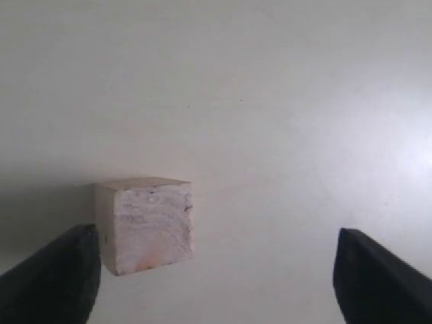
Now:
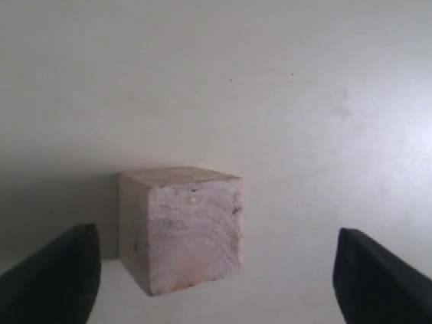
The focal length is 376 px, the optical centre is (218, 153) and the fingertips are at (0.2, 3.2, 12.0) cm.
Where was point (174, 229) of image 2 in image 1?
[135, 223]
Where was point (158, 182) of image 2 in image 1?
[123, 187]
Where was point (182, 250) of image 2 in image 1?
[143, 240]
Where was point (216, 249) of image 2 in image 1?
[171, 239]
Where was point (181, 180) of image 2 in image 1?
[141, 185]
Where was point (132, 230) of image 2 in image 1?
[104, 226]
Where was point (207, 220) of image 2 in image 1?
[163, 215]
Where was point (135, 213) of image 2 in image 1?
[105, 212]
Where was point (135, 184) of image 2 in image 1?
[105, 189]
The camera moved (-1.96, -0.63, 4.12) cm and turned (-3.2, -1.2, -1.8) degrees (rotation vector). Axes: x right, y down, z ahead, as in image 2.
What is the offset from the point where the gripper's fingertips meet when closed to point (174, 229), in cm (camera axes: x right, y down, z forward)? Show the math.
Same point in image 1: (135, 223)
Lens distortion: small
Without the rotation = (135, 223) rotated by (3.2, 1.2, 1.8) degrees = (142, 199)
Parallax in x = 142 − 174 = -32 px
Pixels from centre = 142 − 218 = -76 px
Depth = (focal length × move right − pixels from centre × move ahead) ÷ parallax = (376 × (-1.96) − (-76) × 4.12) ÷ (-32) = (-736.96 − (-313.12)) ÷ (-32) = -423.84 ÷ (-32) = 13.2 cm
Right of the camera = (x − centre x) × depth ÷ focal length = (174 − 218) × 13.2 ÷ 376 = -1.5 cm
Down from the camera = (y − centre y) × depth ÷ focal length = (229 − 153) × 13.2 ÷ 376 = 2.7 cm
From the fingertips = (right, down, depth) − fingertips = (-1.5, 2.7, 13.2) − (0.2, 3.2, 12.0) = (-1.7, -0.5, 1.2) cm
If I closed now, would that point be between the fingertips? maybe
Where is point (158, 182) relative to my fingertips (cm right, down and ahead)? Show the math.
Same point in image 1: (123, 187)
Lens distortion: small
Without the rotation = (123, 187) rotated by (3.2, 1.2, 1.8) degrees = (131, 163)
Parallax in x = 131 − 158 = -27 px
Pixels from centre = 131 − 218 = -87 px
Depth = (focal length × move right − pixels from centre × move ahead) ÷ parallax = (376 × (-1.96) − (-87) × 4.12) ÷ (-27) = (-736.96 − (-358.44)) ÷ (-27) = -378.52 ÷ (-27) = 14.0 cm
Right of the camera = (x − centre x) × depth ÷ focal length = (158 − 218) × 14.0 ÷ 376 = -2.2 cm
Down from the camera = (y − centre y) × depth ÷ focal length = (182 − 153) × 14.0 ÷ 376 = 1.1 cm
From the fingertips = (right, down, depth) − fingertips = (-2.2, 1.1, 14.0) − (0.2, 3.2, 12.0) = (-2.4, -2.1, 2.0) cm
If I closed now, would that point be between the fingertips? no
